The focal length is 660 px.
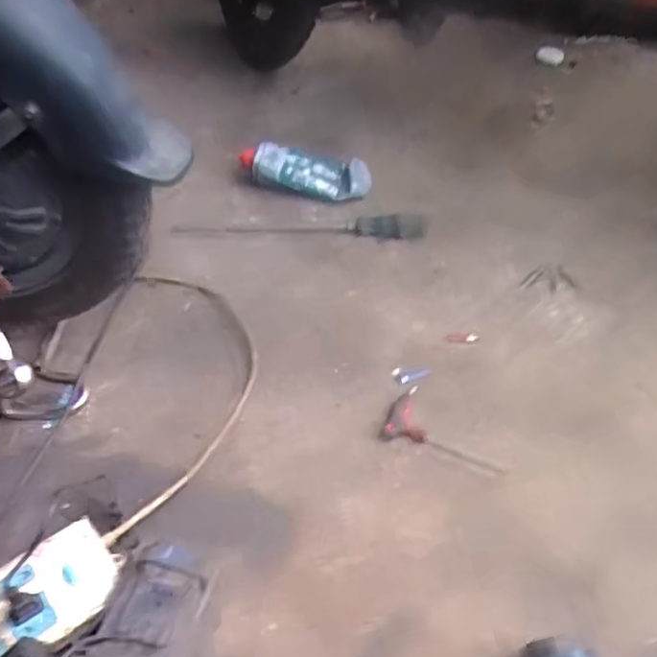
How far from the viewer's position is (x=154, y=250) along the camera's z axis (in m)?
0.910

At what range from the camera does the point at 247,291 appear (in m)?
0.847

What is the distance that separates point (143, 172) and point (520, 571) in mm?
487

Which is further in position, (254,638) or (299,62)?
(299,62)

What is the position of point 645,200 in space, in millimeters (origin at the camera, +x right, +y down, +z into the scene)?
(460, -184, 948)

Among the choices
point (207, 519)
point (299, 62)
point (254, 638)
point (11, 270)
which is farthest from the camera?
point (299, 62)

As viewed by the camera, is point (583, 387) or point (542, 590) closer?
point (542, 590)

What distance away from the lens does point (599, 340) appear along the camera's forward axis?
779 millimetres

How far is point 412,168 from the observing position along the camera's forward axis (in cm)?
101.7

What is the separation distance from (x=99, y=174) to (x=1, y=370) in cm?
21.1

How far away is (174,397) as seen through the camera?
73.5cm

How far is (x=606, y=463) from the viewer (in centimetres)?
65.9

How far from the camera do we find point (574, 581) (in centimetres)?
56.8

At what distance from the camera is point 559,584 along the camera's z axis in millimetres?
567

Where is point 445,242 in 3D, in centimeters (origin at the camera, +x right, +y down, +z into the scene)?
(16.4, -12.1, 92.3)

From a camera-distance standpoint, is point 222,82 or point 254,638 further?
point 222,82

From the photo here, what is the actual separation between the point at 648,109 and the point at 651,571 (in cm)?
84.6

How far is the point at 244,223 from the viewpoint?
97.1 centimetres

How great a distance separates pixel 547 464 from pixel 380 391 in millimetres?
192

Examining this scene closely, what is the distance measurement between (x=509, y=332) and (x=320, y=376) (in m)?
0.235

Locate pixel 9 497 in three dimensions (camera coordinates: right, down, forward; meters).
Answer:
(-0.314, 0.166, 0.646)

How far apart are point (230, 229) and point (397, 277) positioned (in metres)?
0.269

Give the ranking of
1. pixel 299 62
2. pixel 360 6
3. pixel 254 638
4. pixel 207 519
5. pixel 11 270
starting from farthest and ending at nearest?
1. pixel 360 6
2. pixel 299 62
3. pixel 11 270
4. pixel 207 519
5. pixel 254 638
